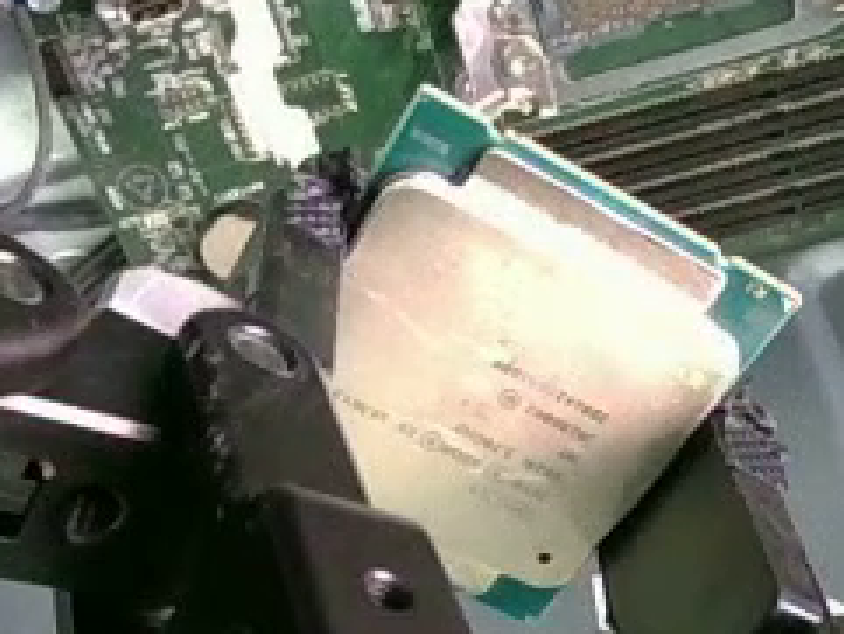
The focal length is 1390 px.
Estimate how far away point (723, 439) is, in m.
0.147
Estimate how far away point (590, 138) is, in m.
0.326
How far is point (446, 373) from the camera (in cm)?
15.0
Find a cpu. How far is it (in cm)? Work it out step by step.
Location: (527, 369)
Edges: (342, 269), (663, 462)
Apparent span = sqrt((663 - 342)^2 + (462 - 269)^2) = 375 px
Actual span ≈ 4.2 cm
Depth = focal length * actual span / apparent span = 1390 * 4.2 / 375 = 15.6 cm
